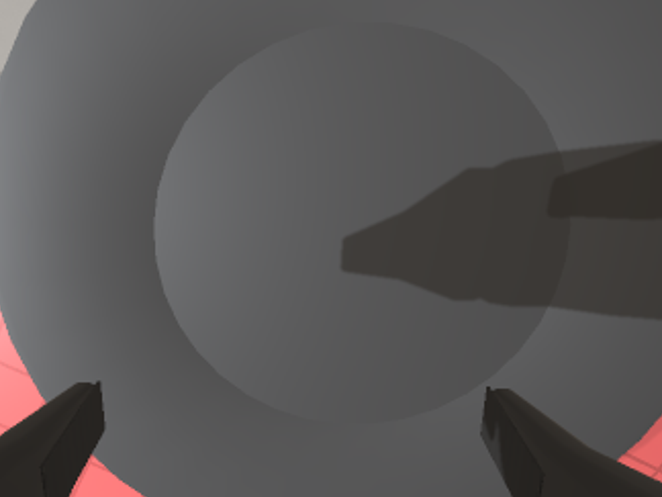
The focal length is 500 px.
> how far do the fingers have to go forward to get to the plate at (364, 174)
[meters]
0.079m
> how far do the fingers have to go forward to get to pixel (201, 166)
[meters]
0.078m
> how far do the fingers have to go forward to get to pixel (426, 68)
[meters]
0.080m
